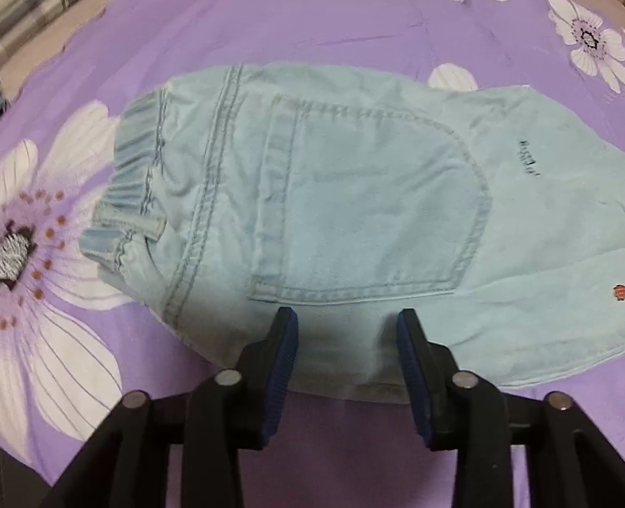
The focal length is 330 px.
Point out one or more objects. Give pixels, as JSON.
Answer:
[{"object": "purple flowered sheet", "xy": [85, 392]}]

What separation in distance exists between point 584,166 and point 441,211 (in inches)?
6.38

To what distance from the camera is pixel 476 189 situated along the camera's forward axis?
15.1cm

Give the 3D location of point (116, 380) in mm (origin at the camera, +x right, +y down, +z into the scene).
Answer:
(-92, 59, 121)

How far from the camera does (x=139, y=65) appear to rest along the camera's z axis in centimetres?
21.8

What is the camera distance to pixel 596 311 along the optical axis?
0.138 meters

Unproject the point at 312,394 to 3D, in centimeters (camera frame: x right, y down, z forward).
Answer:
(-0.1, 5.8, 12.4)

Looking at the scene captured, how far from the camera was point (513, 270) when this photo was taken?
0.148 meters

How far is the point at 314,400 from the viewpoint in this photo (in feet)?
0.403

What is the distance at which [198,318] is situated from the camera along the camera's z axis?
12.5 centimetres

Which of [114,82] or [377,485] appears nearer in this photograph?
[377,485]

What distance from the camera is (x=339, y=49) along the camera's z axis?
0.239m

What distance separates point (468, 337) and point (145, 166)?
17.1cm

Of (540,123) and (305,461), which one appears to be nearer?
(305,461)

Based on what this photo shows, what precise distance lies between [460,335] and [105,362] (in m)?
0.167

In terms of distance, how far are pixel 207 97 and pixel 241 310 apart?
0.108 metres

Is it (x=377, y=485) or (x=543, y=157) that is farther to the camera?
(x=543, y=157)

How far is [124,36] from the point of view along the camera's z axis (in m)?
0.246
